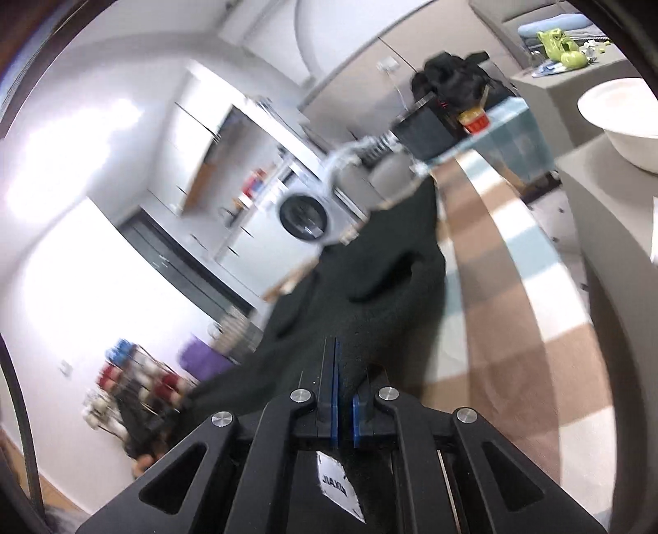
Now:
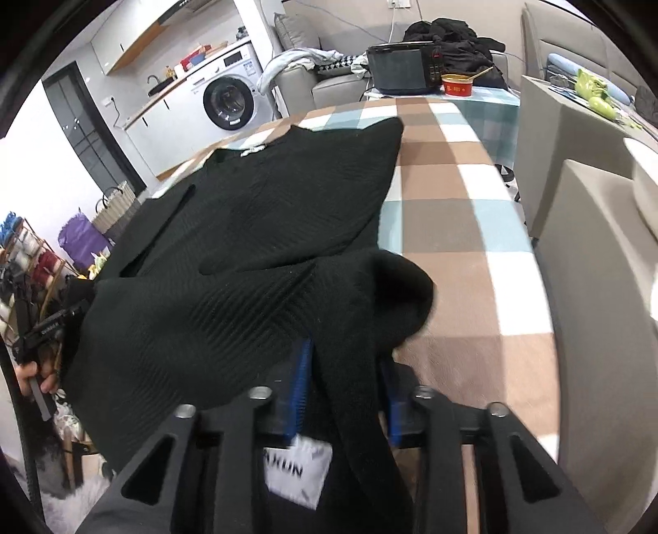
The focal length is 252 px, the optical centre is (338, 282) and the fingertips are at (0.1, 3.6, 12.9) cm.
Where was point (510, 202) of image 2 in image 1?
[535, 225]
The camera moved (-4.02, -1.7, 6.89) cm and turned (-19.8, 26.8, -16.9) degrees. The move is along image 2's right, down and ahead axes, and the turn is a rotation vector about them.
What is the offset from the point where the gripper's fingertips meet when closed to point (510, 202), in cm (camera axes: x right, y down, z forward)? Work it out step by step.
Match in image 1: (535, 225)
Lens distortion: too large to triangulate
Depth ≈ 18.7 cm
Right of the camera ≈ 16.1 cm
Down from the camera ≈ -7.5 cm
From the fingertips = (right, down, depth) - fingertips = (16.1, -7.5, 18.7) - (0.1, 3.6, 12.9) = (16.0, -11.1, 5.8) cm
Between the fingers? no
